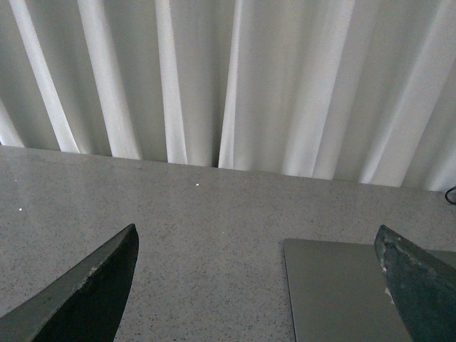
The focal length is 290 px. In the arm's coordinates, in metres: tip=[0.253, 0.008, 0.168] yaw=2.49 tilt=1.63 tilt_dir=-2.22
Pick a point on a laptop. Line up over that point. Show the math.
Laptop: at (340, 299)
Going straight down, the gripper lands: below the picture
Offset right in the picture ≈ 0.154 m
Offset up in the picture ≈ 0.188 m
Picture right, in the arm's axes = (cos(yaw), sin(yaw)) = (cos(2.49), sin(2.49)) = (-0.795, 0.606)
Picture up, in the arm's axes = (-sin(yaw), cos(yaw)) = (-0.606, -0.795)
Move = offset right × picture right + offset up × picture up = 0.154 × (-0.795, 0.606) + 0.188 × (-0.606, -0.795) = (-0.236, -0.056) m
New position = tip + move = (0.253, 0.008) + (-0.236, -0.056) = (0.017, -0.048) m
Distance to move = √((-0.236)² + (-0.056)²) = 0.243 m
Lined up to begin with (within 0.02 m)? 0.243 ≥ 0.02, so no
